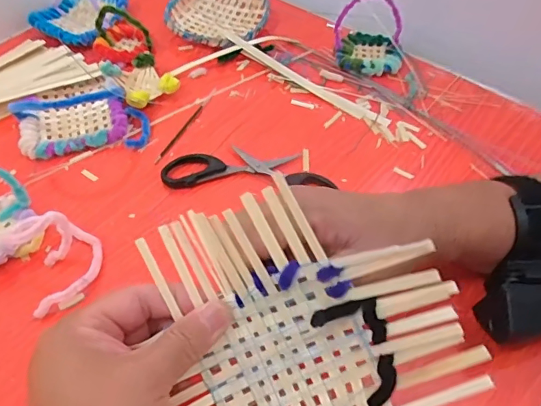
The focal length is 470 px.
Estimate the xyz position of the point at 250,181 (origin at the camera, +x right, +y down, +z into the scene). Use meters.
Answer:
(-0.017, -0.017, 0.394)

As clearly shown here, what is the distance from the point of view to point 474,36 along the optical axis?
0.488 meters

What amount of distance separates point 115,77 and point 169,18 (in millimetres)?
118

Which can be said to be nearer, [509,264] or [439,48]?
[509,264]

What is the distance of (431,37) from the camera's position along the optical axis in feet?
1.666

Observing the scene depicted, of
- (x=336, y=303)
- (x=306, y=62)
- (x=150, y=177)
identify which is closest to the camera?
(x=336, y=303)

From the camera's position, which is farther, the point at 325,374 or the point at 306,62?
the point at 306,62

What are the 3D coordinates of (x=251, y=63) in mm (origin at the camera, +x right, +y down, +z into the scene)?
(-20, -141, 492)

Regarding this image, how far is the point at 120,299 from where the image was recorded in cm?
23.1

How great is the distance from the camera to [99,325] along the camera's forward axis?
218mm

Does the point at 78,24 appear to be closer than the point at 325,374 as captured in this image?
No

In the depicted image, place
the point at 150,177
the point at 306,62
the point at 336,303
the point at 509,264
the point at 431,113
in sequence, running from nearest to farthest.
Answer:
the point at 336,303 → the point at 509,264 → the point at 150,177 → the point at 431,113 → the point at 306,62

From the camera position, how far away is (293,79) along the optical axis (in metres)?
0.469

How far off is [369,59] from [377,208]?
0.266m

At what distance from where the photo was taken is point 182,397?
23.5cm

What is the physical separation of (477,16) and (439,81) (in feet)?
0.208

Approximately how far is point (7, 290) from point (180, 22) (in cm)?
34.5

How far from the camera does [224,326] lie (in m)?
0.236

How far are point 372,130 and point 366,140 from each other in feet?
0.043

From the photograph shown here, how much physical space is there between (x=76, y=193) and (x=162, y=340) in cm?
20.8

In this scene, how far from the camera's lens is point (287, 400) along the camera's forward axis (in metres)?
0.239

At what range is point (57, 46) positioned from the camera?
501 millimetres

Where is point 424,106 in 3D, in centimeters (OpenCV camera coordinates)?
(14.2, -8.9, 45.0)
